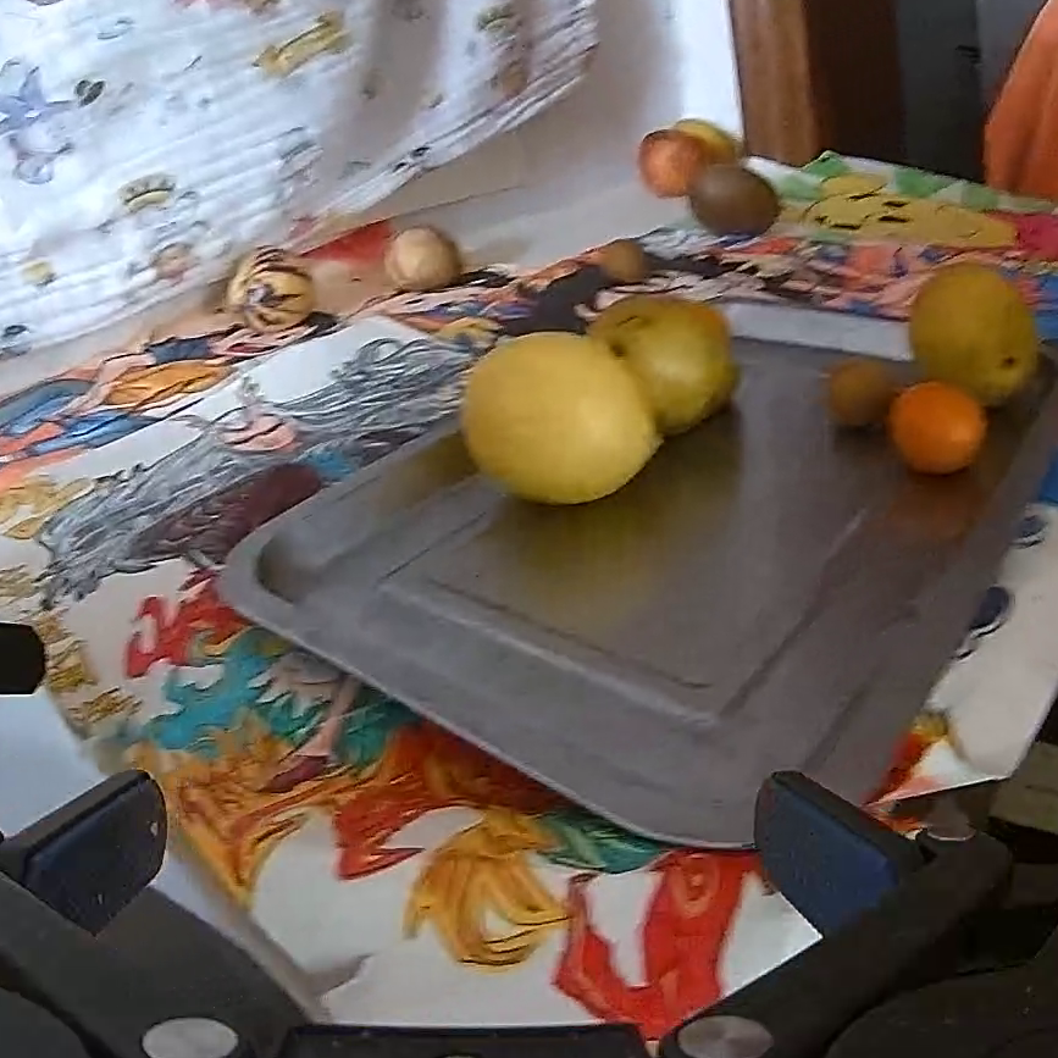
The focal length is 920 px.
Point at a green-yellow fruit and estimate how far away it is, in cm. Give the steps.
Position in the image: (676, 360)
Opposite edges: (632, 295), (718, 410)
Apparent size = sqrt((718 - 632)**2 + (410 - 295)**2) = 144 px
Real size ~ 5.1 cm
Distance = focal length * real size / apparent size = 920 * 5.1 / 144 = 32.6 cm
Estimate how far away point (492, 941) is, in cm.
14.7
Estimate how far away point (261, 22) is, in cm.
47.7
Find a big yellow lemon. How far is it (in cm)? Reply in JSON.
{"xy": [557, 417], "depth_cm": 27.5}
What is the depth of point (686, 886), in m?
0.149
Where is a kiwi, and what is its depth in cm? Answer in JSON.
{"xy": [737, 198], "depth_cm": 54.6}
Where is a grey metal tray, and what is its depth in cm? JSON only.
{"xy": [646, 647], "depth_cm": 23.1}
